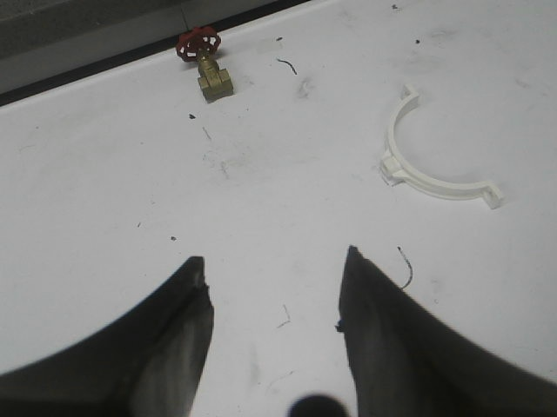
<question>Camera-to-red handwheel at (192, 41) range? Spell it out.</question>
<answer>Four hundred sixty-four millimetres.</answer>
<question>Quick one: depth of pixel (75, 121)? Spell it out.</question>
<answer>Four hundred seventy-three millimetres.</answer>
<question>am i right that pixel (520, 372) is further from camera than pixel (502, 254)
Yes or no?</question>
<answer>No.</answer>
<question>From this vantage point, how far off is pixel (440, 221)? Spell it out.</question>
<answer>Three hundred seventy-seven millimetres.</answer>
